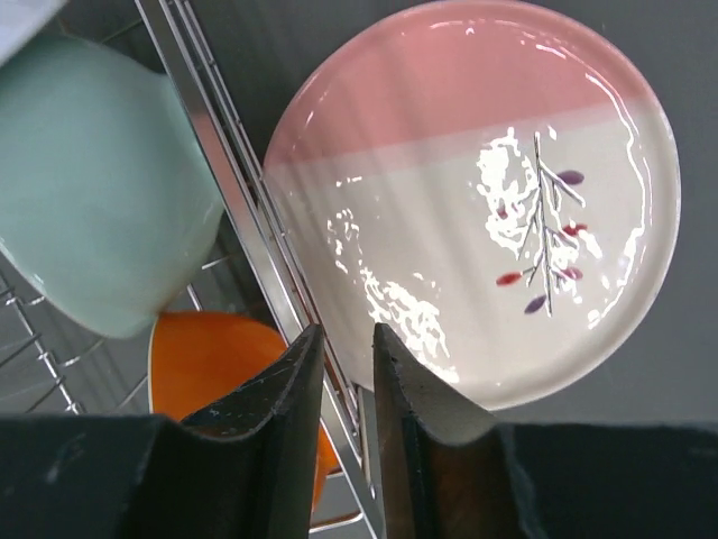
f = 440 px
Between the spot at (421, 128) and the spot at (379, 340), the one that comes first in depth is the spot at (379, 340).
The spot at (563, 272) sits 23.5 centimeters from the camera.
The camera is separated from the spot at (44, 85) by 12.6 centimeters.
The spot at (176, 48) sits 13.4 centimeters from the camera.
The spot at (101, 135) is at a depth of 13.4 centimeters.
